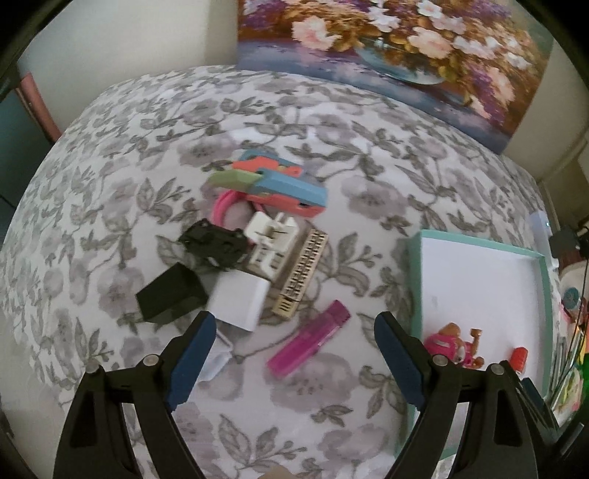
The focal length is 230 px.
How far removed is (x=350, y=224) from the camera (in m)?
0.22

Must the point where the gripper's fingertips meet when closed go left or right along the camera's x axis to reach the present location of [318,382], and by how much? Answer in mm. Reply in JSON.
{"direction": "right", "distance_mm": 21}

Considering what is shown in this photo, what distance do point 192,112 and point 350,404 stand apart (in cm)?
43.0

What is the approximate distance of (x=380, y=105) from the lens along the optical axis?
0.30 m

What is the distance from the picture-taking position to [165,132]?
0.27 m

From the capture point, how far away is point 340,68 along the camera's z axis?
0.30 metres

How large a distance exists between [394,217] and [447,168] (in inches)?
5.92

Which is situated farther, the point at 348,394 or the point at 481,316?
the point at 481,316

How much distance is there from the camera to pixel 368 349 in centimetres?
17.8

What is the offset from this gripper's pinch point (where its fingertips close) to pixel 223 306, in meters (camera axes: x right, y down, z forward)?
(-0.053, 0.005, 0.032)

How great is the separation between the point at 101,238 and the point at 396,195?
359mm

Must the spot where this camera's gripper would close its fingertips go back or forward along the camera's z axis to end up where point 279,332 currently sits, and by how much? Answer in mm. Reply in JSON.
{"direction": "forward", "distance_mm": 51}

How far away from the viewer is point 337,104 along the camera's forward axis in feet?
0.96

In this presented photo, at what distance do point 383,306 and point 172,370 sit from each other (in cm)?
17.9

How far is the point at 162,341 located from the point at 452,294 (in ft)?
0.96

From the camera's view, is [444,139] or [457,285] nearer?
[457,285]

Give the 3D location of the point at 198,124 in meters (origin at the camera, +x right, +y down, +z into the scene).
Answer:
(-0.140, -0.189, 0.271)

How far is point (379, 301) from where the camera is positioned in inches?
7.63

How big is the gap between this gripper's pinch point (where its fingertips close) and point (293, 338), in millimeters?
56

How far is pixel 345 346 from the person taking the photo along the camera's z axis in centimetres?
17.9

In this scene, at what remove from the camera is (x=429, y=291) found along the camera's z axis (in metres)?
0.20

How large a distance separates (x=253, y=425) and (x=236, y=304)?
10.9cm

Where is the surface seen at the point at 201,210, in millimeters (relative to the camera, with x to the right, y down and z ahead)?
(-96, -45, 220)

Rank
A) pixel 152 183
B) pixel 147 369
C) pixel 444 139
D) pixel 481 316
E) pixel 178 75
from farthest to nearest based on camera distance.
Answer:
pixel 178 75
pixel 444 139
pixel 152 183
pixel 481 316
pixel 147 369

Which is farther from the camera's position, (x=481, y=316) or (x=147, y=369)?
(x=481, y=316)

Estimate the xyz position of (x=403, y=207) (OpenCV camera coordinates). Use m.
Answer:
(0.124, -0.051, 0.231)

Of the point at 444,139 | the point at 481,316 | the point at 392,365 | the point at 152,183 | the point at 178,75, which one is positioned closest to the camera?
the point at 392,365
